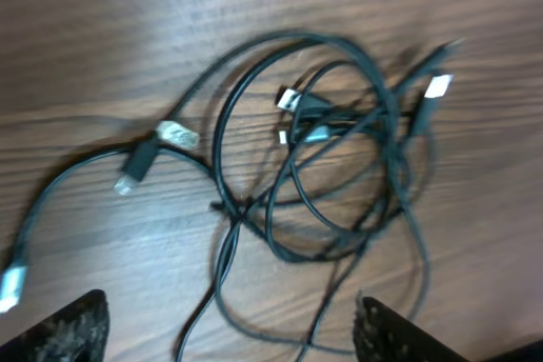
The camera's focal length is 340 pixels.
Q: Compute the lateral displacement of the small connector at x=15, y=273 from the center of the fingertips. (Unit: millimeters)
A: 121 mm to the left
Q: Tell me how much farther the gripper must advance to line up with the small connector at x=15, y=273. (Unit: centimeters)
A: ~7.7 cm
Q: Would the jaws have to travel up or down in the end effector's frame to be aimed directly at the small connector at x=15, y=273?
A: down
